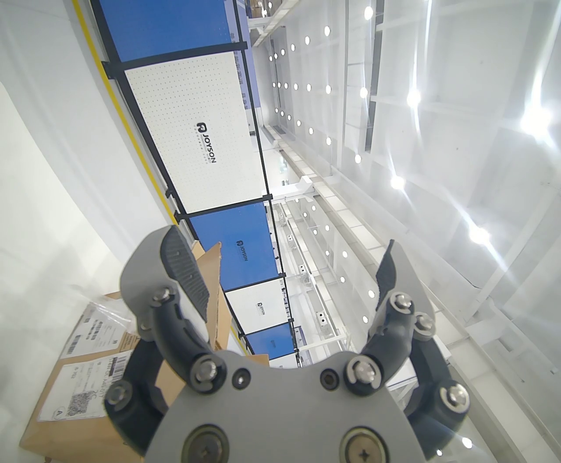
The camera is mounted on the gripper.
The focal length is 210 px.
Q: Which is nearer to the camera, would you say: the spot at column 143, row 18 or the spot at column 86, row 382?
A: the spot at column 86, row 382
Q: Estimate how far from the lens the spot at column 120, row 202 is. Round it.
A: around 1.5 m
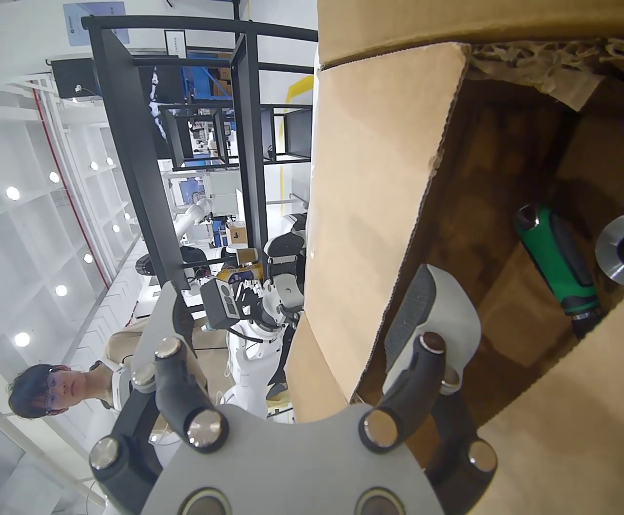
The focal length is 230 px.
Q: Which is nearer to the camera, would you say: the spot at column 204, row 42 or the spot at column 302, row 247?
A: the spot at column 302, row 247
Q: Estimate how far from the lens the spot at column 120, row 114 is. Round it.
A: around 0.5 m
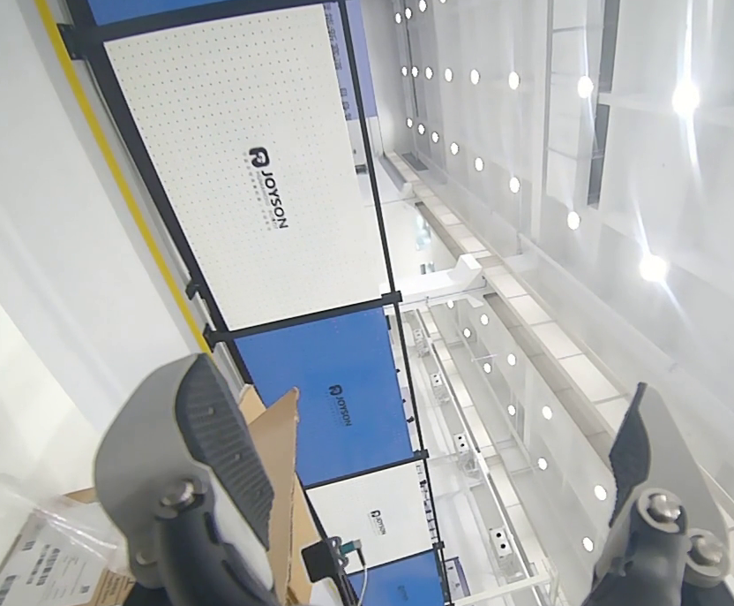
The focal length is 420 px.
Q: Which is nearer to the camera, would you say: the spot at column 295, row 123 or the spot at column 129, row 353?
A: the spot at column 129, row 353
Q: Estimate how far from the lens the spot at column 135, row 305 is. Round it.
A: around 2.0 m
